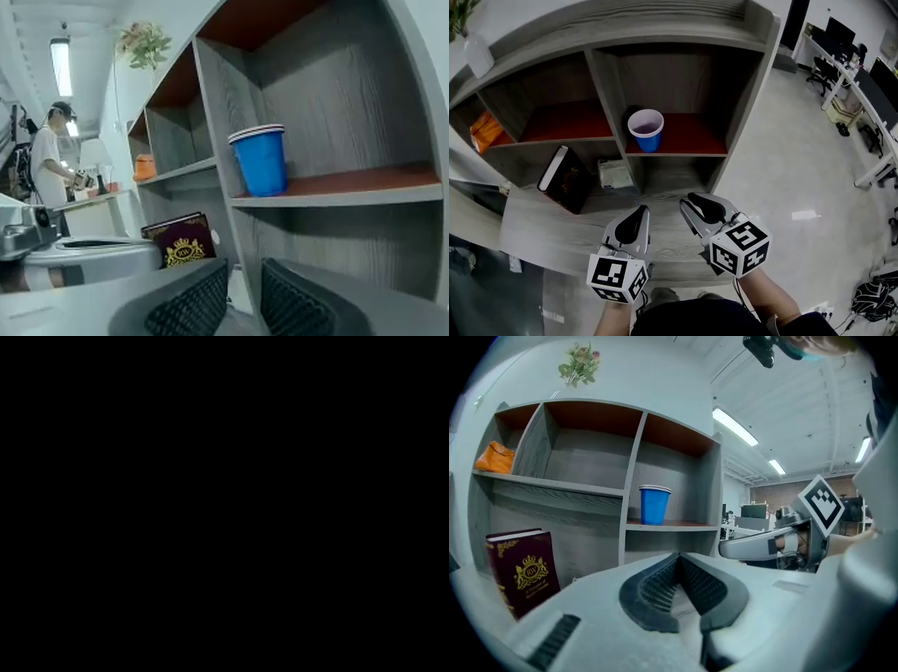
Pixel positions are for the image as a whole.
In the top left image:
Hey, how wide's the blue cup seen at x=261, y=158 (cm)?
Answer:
around 5.9 centimetres
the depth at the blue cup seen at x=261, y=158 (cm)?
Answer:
around 22.7 centimetres
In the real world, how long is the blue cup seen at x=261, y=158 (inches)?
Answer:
around 3.5 inches
